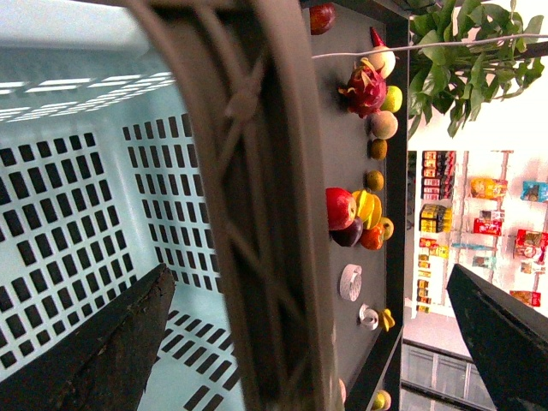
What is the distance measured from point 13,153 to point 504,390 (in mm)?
336

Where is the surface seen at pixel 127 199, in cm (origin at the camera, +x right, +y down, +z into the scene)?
(-15.5, -1.1, 35.9)

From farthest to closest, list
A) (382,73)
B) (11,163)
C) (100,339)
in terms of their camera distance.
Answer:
1. (382,73)
2. (11,163)
3. (100,339)

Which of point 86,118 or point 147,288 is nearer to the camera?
point 147,288

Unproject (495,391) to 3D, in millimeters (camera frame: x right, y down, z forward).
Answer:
(54, 44, 83)

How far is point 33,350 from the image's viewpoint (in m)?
0.299

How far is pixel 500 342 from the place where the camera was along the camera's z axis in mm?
80

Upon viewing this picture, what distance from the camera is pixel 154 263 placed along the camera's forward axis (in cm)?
38.9

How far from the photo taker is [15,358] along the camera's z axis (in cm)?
28.8

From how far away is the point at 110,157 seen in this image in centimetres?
34.0

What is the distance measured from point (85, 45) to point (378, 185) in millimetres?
1020

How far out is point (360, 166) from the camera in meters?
1.025

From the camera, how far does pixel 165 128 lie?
12.20 inches

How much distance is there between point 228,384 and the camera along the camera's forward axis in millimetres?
291

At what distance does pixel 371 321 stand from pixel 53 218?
1.055 meters

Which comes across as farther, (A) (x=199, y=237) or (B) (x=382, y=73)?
(B) (x=382, y=73)

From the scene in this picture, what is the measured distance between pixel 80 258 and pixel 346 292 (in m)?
0.793

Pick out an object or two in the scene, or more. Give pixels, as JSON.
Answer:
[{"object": "handle", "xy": [265, 197]}]
